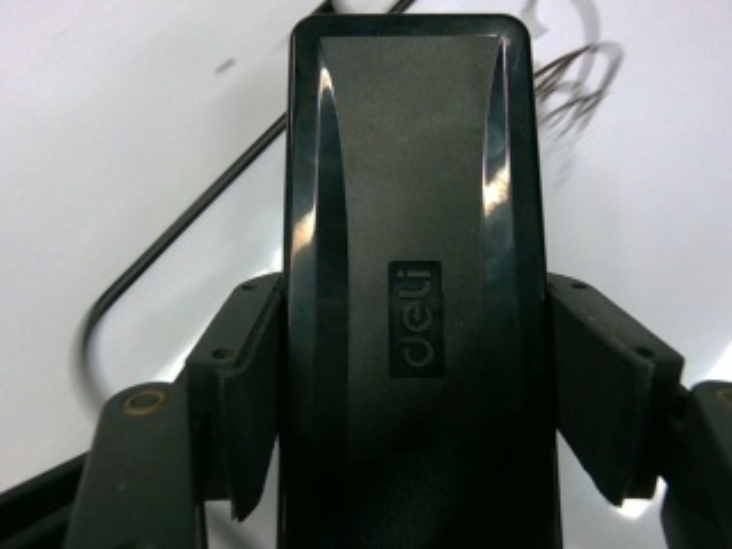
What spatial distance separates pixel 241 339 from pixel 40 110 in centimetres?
11.1

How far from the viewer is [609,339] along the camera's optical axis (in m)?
0.068

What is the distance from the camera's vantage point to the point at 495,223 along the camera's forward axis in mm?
85

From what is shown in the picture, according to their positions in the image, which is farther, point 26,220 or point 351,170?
point 26,220

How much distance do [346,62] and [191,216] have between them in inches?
2.38

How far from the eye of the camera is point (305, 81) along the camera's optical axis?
9.1cm

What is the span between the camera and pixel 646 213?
4.99 inches

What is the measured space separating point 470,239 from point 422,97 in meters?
0.027

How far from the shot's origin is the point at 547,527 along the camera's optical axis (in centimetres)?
7.7

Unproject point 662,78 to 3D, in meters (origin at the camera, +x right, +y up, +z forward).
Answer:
(0.080, 0.053, 0.133)

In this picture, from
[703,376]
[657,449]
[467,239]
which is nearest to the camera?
[657,449]

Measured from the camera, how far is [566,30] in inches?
5.36

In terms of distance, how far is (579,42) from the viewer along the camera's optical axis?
135 millimetres

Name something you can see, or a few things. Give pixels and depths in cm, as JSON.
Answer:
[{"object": "black eraser", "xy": [412, 287], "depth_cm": 8.4}]

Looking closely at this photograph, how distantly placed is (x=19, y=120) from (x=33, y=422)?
8.1 centimetres

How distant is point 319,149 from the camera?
88 millimetres

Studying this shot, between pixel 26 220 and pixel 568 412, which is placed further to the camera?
pixel 26 220

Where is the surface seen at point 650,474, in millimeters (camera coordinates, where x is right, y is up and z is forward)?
(38, -26, 65)
